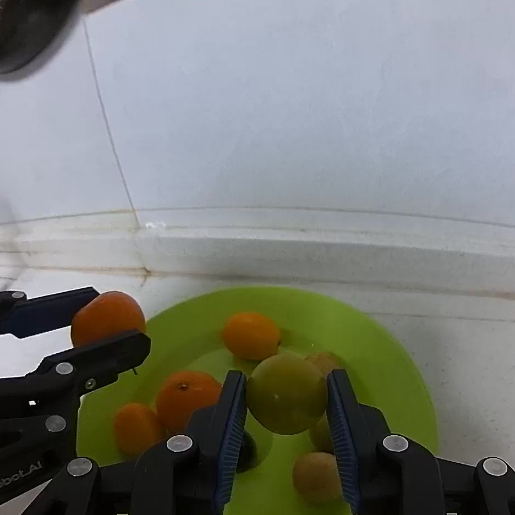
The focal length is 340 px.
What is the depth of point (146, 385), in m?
0.210
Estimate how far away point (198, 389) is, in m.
0.177
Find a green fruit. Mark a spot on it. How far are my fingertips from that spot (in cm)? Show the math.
Where the fingertips would meet: pixel (288, 382), depth ≈ 12.9 cm
Green fruit: pixel (285, 390), depth ≈ 10.7 cm
Forward = object depth - fingertip depth = 10.7 - 12.9 = -2.2 cm
Right of the fingertips ≈ -0.1 cm
Down from the fingertips ≈ -0.3 cm
Distance = sqrt(forward^2 + right^2 + down^2) = sqrt((-2.2)^2 + (-0.1)^2 + (-0.3)^2) = 2.2 cm
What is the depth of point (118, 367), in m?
0.127
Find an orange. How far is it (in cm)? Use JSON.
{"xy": [191, 390], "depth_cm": 17.6}
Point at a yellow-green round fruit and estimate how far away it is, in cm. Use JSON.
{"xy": [316, 477], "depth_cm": 14.6}
